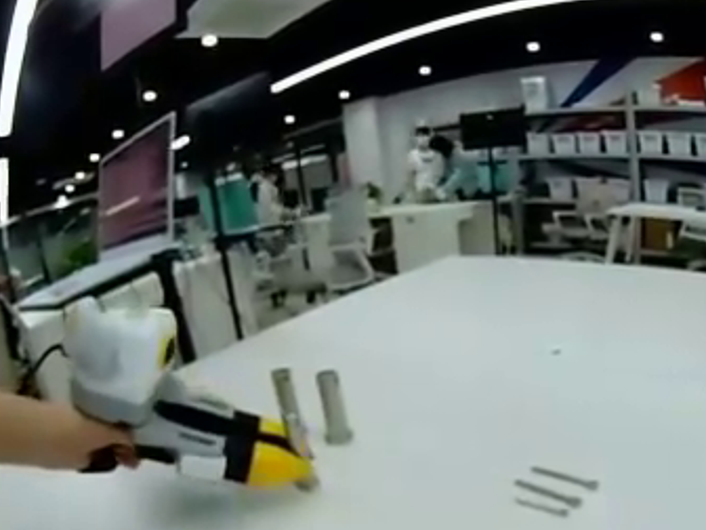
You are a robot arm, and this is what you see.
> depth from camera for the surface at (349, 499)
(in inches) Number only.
11.2
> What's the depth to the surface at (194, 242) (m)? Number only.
2.636
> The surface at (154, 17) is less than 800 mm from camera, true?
Yes.
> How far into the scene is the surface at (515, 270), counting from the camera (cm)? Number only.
98.5
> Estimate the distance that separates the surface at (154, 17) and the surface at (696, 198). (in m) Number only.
5.134
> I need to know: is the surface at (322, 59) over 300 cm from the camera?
Yes.
